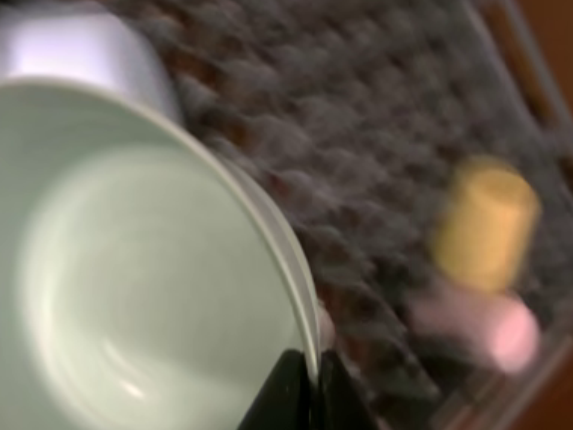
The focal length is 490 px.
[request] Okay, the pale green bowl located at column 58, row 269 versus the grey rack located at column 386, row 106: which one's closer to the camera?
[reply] The nearer one is the pale green bowl.
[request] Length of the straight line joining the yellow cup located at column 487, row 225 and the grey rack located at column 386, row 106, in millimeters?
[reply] roughly 165 millimeters
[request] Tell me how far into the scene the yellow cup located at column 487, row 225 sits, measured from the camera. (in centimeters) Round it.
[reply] About 39 centimeters.
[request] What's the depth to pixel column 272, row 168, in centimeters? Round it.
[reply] Pixel column 272, row 168 sits about 42 centimeters away.
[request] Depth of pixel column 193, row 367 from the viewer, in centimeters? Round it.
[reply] 14 centimeters, roughly.
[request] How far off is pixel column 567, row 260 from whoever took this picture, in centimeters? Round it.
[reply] It's roughly 50 centimeters from the lens.
